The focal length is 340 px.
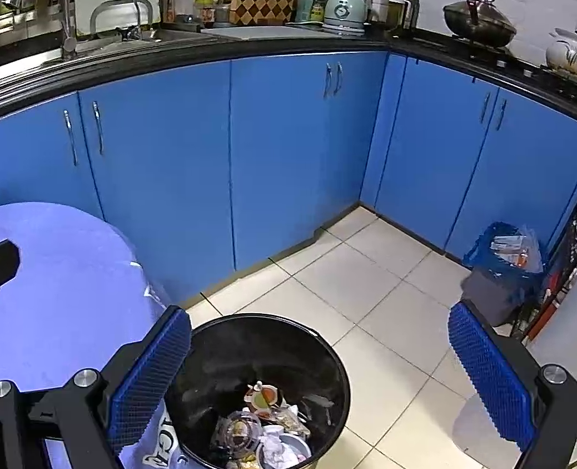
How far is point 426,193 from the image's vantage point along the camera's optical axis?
4.124 feet

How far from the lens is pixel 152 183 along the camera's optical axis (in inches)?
29.26

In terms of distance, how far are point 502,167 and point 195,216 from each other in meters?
0.987

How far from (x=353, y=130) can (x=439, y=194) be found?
0.410m

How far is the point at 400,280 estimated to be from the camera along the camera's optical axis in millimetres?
1217

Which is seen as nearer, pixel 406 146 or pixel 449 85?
pixel 449 85

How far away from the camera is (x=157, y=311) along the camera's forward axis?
355mm

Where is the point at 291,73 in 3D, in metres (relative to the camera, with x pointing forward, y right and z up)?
(0.847, 0.002, 0.431)

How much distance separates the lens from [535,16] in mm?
977

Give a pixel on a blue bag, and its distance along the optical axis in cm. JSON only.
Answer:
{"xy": [503, 272], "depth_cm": 89.2}

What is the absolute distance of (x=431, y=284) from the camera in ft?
3.945

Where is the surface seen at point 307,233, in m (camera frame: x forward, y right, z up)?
(1.301, 0.071, 0.004)

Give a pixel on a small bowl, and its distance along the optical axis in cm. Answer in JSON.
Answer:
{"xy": [300, 448], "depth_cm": 45.9}

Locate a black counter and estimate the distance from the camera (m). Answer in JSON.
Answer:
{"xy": [263, 47], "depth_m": 0.750}

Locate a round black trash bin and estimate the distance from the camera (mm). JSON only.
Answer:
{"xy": [319, 367], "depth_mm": 422}

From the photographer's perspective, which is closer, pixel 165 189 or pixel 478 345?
pixel 478 345

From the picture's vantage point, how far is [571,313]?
44.0 centimetres

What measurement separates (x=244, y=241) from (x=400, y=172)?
0.687 metres

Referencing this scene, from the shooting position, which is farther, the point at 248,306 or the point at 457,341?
the point at 248,306

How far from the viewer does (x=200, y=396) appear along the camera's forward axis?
1.603 ft

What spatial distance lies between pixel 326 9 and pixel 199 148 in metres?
0.947
